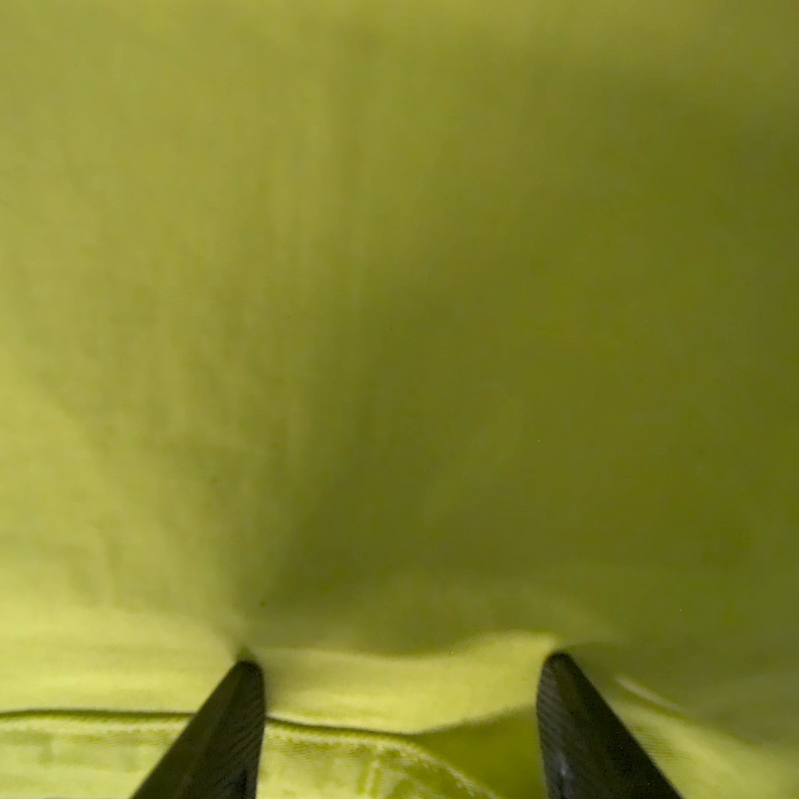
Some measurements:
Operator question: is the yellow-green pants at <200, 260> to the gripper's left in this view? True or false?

True.

